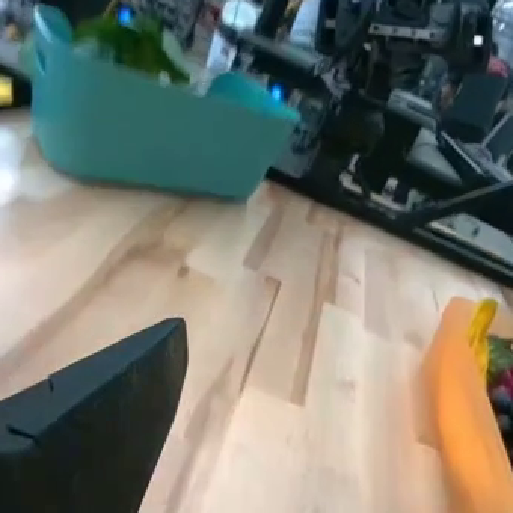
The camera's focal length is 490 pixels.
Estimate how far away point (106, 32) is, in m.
0.59
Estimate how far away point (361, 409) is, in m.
0.36
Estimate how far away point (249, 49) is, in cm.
106.0
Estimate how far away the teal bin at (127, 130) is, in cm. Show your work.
Actual size ≈ 25.2 cm
Edge pixels: (31, 81), (271, 164)
Size in the image = √((271 − 31)² + (164 − 81)²) = 254 px
Distance = focal length × actual size / size in the image = 490 × 25.2 / 254 = 48.6 cm
